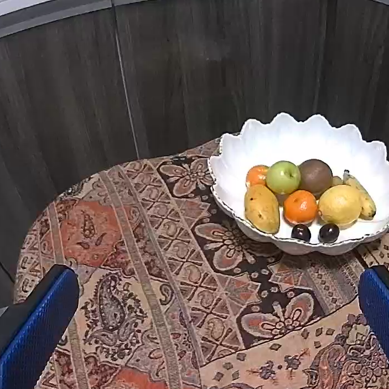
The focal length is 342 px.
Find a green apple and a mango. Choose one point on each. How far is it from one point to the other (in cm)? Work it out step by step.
Green apple: at (282, 175), depth ≈ 45.3 cm
Mango: at (261, 207), depth ≈ 43.8 cm
Gap in the image plane ≈ 5.1 cm
Depth gap = 45.3 − 43.8 = 1.5 cm
Total distance = √(gap in the image plane² + depth gap²) = √(5.1² + 1.5²) = 5.3 cm
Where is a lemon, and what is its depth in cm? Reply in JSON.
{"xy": [340, 205], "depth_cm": 42.5}
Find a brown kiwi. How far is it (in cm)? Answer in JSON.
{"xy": [315, 175], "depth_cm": 47.2}
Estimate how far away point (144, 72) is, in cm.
58.4
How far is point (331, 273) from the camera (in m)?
0.40
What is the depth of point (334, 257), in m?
0.42
